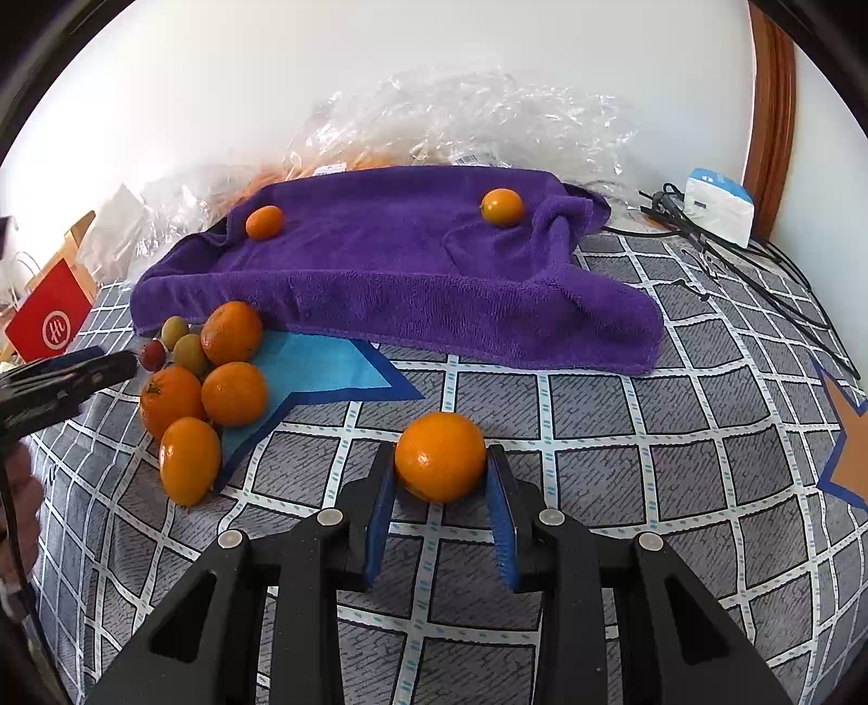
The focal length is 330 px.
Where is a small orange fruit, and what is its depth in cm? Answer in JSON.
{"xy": [441, 449], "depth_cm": 10.1}
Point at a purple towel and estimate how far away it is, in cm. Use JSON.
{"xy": [384, 255], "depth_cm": 22.7}
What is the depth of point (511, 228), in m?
0.241
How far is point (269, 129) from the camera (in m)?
0.381
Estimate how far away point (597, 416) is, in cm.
13.2
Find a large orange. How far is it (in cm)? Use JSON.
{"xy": [230, 334], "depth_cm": 15.8}
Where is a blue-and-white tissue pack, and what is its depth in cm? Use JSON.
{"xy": [703, 202], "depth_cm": 24.7}
